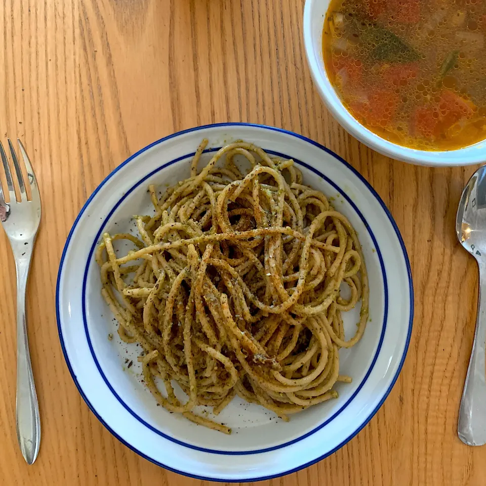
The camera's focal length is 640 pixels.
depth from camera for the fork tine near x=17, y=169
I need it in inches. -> It's about 16.0 inches away.
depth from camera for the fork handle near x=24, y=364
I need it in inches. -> It's about 15.5 inches away.
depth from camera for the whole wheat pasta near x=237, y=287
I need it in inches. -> It's about 14.9 inches away.
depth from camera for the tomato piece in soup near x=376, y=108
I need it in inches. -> It's about 13.7 inches away.
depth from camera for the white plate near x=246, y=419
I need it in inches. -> It's about 15.5 inches away.
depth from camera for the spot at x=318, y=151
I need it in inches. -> It's about 14.8 inches away.
